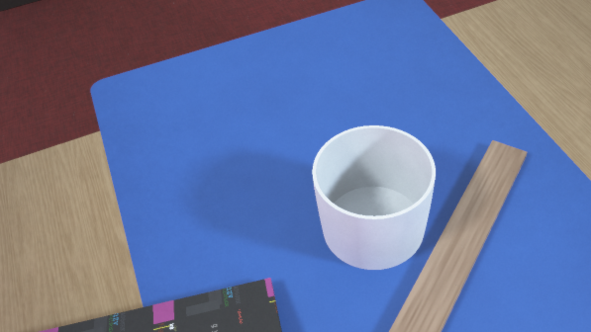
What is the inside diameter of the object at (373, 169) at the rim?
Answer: 7.0 centimetres
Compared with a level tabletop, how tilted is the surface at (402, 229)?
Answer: 88°
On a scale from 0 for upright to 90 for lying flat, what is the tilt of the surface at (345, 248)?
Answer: 4°
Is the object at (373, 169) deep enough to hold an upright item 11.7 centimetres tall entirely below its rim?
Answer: No
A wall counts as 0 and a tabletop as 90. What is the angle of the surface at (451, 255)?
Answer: 90°
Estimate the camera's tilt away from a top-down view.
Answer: 41°
